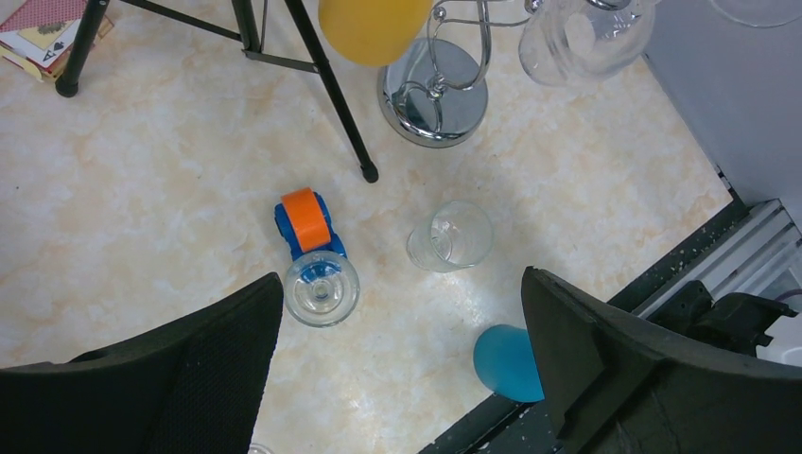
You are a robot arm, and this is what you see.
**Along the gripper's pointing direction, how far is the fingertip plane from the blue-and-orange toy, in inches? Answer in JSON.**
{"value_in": 7.5}

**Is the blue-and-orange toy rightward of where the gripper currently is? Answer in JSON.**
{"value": false}

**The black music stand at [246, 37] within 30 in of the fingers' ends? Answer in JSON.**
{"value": true}

